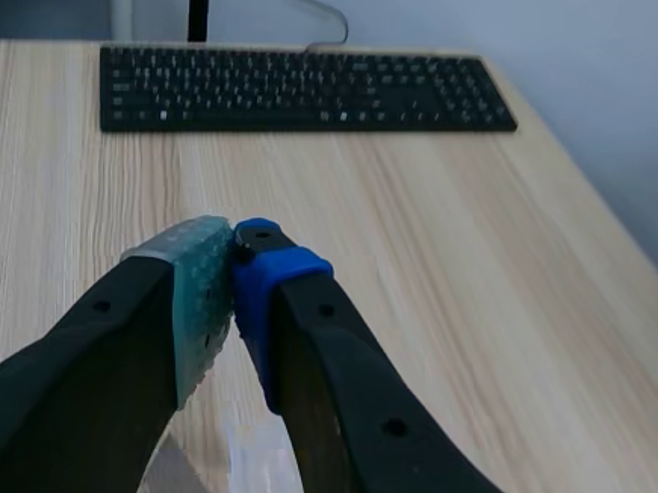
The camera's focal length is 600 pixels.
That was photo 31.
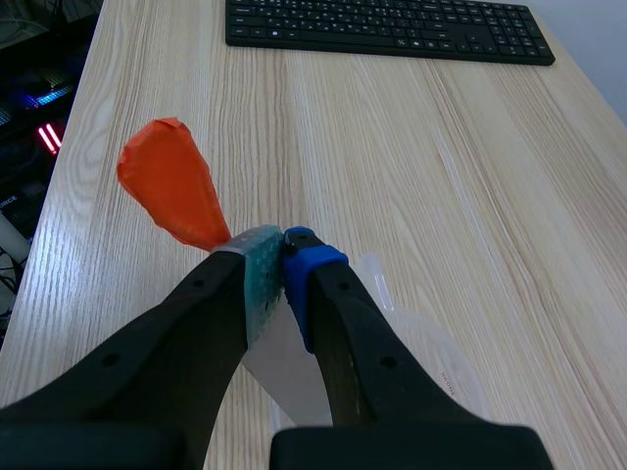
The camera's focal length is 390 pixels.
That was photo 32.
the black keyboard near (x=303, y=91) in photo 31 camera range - 0.57m
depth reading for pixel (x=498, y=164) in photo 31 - 0.58m
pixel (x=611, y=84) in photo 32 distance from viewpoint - 0.57m
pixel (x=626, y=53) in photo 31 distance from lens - 0.66m
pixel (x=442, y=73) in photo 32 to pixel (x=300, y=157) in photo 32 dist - 0.22m
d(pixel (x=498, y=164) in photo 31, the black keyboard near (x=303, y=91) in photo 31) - 0.20m
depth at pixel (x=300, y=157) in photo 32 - 0.35m
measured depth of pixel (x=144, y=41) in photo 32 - 0.41m
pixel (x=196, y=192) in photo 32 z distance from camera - 0.10m
